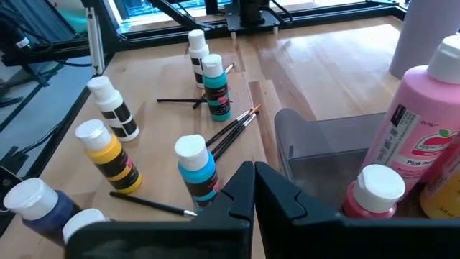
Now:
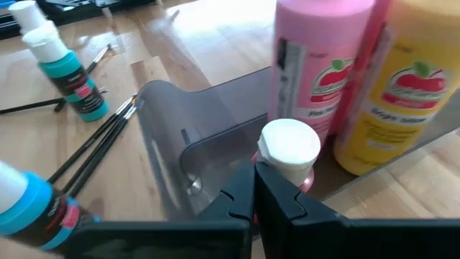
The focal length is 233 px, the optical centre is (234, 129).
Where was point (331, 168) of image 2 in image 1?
[414, 211]
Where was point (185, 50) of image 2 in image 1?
[294, 79]
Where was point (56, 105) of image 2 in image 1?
[194, 103]
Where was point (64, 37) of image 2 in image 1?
hidden
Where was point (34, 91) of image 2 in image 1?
[179, 89]
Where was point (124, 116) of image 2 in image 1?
[243, 123]
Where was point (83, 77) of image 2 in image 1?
[225, 90]
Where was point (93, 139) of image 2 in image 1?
[219, 135]
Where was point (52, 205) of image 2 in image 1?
[214, 174]
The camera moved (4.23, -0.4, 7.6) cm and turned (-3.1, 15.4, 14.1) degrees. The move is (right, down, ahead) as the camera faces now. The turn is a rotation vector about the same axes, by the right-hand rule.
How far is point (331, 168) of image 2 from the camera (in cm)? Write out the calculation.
In image 1: (414, 211)
Lens distortion: small
Without the rotation = (414, 211) rotated by (3.1, -15.4, -14.1) degrees = (339, 154)
Shift in y = 154 − 168 = -14 px
Pixels from centre = 154 − 129 = 25 px
Depth = (focal length × move down − pixels from centre × move ahead) ÷ shift = (233 × (-0.4) − 25 × 7.6) ÷ (-14) = (-93.2 − 190) ÷ (-14) = -283.2 ÷ (-14) = 20.2 cm
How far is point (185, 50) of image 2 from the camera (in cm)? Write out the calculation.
In image 1: (294, 79)
Lens distortion: small
Without the rotation = (294, 79) rotated by (3.1, -15.4, -14.1) degrees = (216, 62)
Shift in x = 216 − 185 = 31 px
Pixels from centre = 216 − 234 = -18 px
Depth = (focal length × move right − pixels from centre × move ahead) ÷ shift = (233 × 4.23 − (-18) × 7.6) ÷ 31 = (985.59 − (-136.8)) ÷ 31 = 1122.39 ÷ 31 = 36.2 cm
